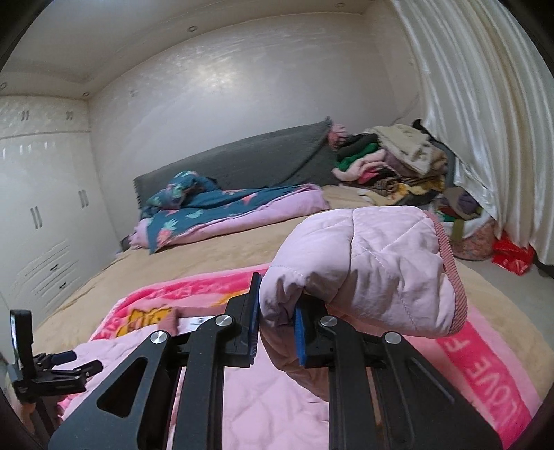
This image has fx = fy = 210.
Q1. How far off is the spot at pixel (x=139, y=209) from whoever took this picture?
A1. Around 2.09 meters

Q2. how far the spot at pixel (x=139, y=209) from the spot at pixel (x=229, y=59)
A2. Around 1.98 meters

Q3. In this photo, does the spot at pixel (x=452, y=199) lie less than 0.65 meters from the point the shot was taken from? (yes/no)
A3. No

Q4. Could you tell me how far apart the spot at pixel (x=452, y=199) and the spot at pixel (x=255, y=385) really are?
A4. Around 1.52 meters

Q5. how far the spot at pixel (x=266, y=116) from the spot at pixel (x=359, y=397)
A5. Around 2.24 meters

